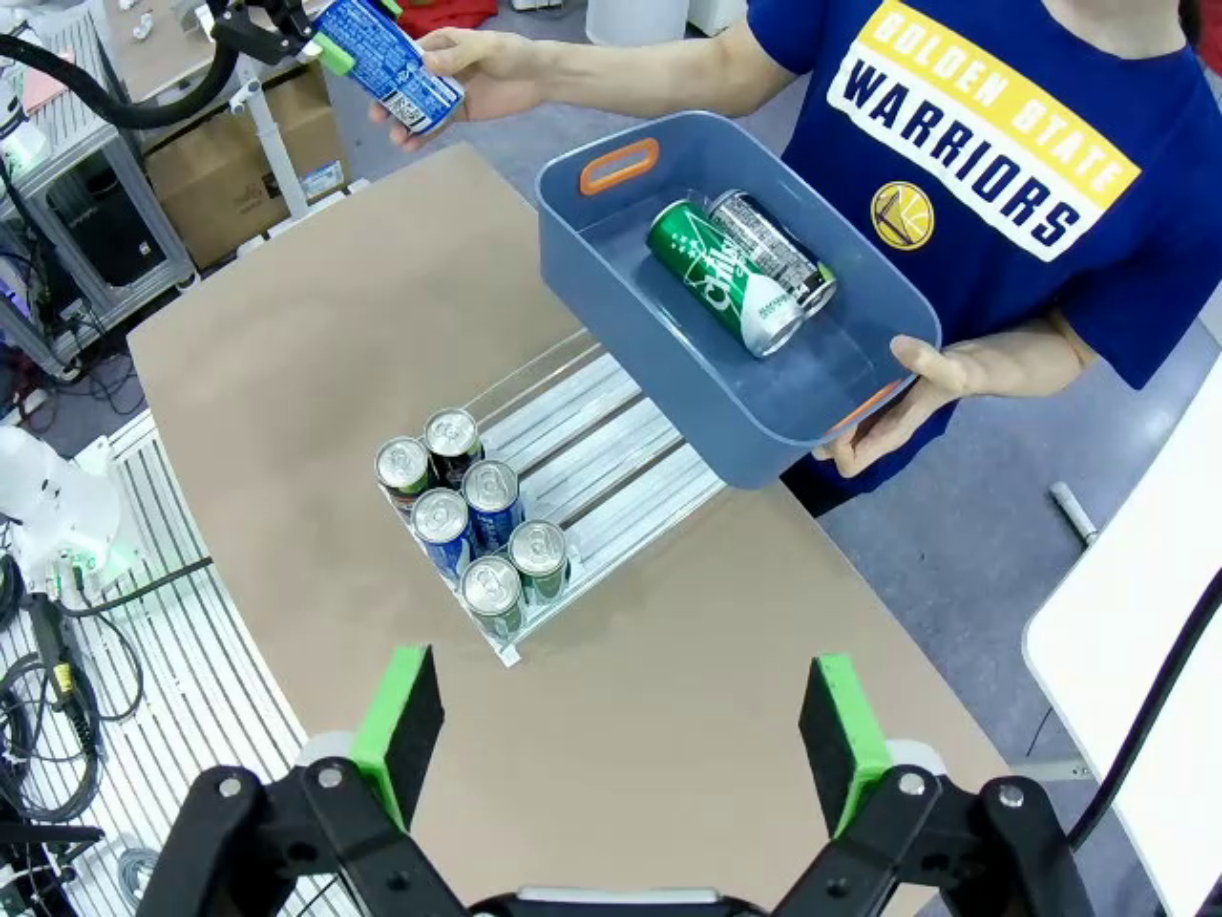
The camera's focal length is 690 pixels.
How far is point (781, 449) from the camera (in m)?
0.43
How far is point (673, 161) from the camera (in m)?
0.54
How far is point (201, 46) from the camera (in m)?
1.23
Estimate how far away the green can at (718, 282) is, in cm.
52.8
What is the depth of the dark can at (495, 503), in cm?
61.7
